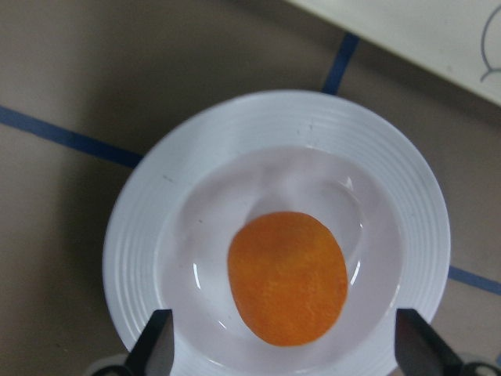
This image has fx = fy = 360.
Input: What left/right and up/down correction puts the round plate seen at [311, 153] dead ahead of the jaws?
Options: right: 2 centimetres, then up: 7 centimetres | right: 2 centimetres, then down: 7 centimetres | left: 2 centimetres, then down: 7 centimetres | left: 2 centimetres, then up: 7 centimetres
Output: right: 2 centimetres, then up: 7 centimetres
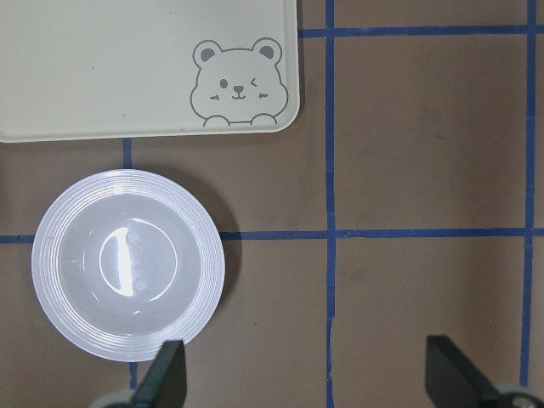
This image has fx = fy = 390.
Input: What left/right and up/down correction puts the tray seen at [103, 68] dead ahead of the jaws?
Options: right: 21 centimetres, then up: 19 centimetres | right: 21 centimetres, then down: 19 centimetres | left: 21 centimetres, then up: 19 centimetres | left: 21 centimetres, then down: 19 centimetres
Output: left: 21 centimetres, then up: 19 centimetres
